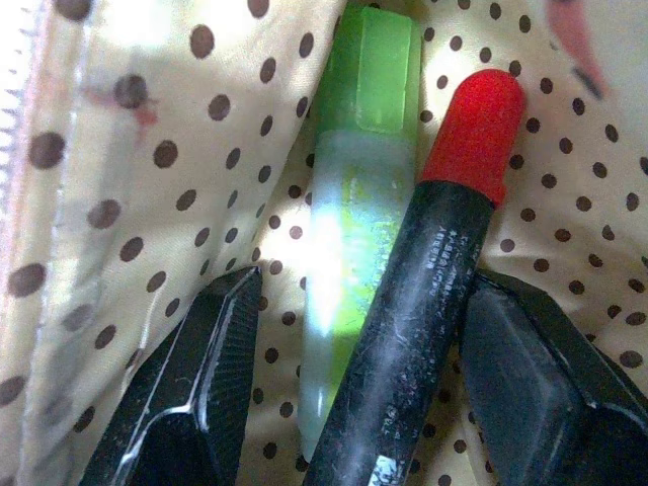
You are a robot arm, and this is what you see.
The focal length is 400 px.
The distance from the camera to pixel (461, 350) is 3.8 in.
Pixel (494, 60) and pixel (461, 350) are 3.0 in apart.
From the viewpoint of this photo, pixel (498, 76) is 3.7 in away.
Straight-line distance, pixel (355, 308) to pixel (482, 148): 1.9 in.
Pixel (494, 60) has a depth from the camera of 4.1 in.
